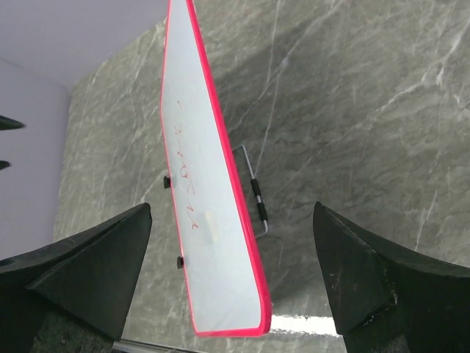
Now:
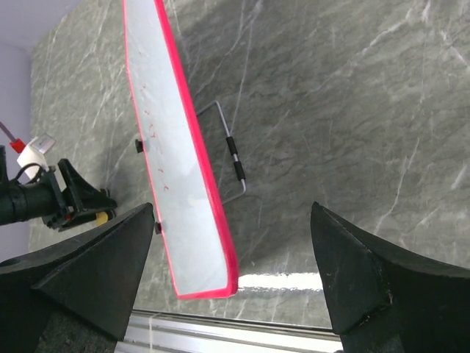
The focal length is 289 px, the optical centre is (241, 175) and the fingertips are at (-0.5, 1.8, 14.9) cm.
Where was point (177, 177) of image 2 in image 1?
[205, 211]
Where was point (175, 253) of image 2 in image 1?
[195, 288]
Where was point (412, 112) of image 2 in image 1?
[429, 166]
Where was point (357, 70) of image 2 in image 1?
[376, 124]
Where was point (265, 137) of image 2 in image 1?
[288, 181]
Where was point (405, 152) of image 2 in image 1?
[423, 203]
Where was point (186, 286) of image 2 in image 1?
[204, 323]
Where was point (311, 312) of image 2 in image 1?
out of view
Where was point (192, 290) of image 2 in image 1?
[210, 328]
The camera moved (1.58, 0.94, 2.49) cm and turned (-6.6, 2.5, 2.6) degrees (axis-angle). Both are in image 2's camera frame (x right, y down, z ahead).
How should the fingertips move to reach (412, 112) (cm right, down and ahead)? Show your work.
Same point in image 1: (429, 166)
Lens distortion: small
With the camera's turn undone = (429, 166) rotated by (6.6, -2.5, -2.6) degrees = (412, 125)
Disparity in y = 125 - 112 = 13 px
Pixels from centre = 125 - 175 = -50 px
Depth = (focal length · move down - pixels from centre · move ahead) / disparity = (289 · 0.94 - (-50) · 2.49) / 13 = (271.66 - (-124.5)) / 13 = 396.16 / 13 = 30.5 cm
Right of the camera ≈ 18.3 cm
Down from the camera ≈ -6.7 cm
From the fingertips = (right, down, depth) - fingertips = (18.3, -6.7, 30.5) - (-0.5, 1.8, 14.9) = (18.8, -8.5, 15.6) cm
Between the fingers? no
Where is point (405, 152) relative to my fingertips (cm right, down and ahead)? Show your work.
Same point in image 1: (423, 203)
Lens distortion: small
With the camera's turn undone = (423, 203) rotated by (6.6, -2.5, -2.6) degrees = (406, 162)
Disparity in y = 162 - 152 = 10 px
Pixels from centre = 162 - 175 = -13 px
Depth = (focal length · move down - pixels from centre · move ahead) / disparity = (289 · 0.94 - (-13) · 2.49) / 10 = (271.66 - (-32.37)) / 10 = 304.03 / 10 = 30.4 cm
Right of the camera ≈ 17.4 cm
Down from the camera ≈ -2.4 cm
From the fingertips = (right, down, depth) - fingertips = (17.4, -2.4, 30.4) - (-0.5, 1.8, 14.9) = (17.9, -4.2, 15.5) cm
Between the fingers? no
